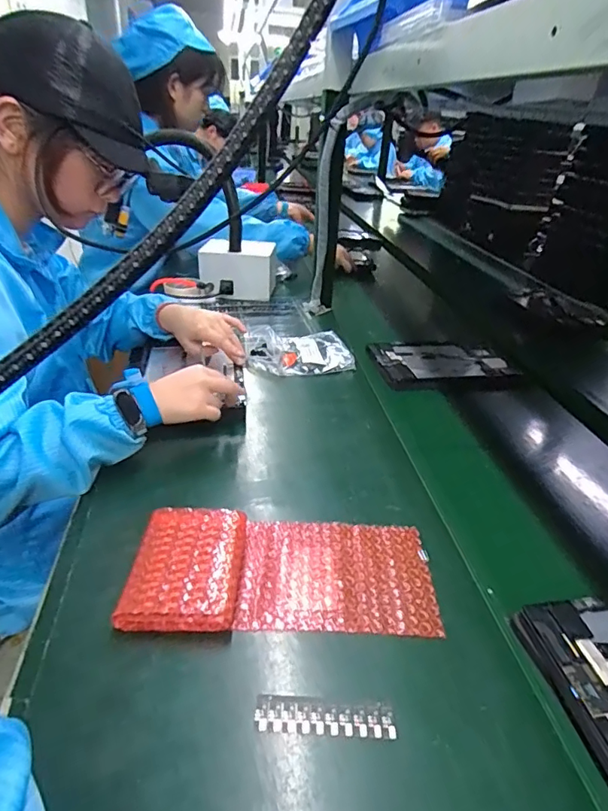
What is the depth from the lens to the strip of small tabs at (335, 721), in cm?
35.2
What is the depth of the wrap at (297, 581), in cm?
45.2
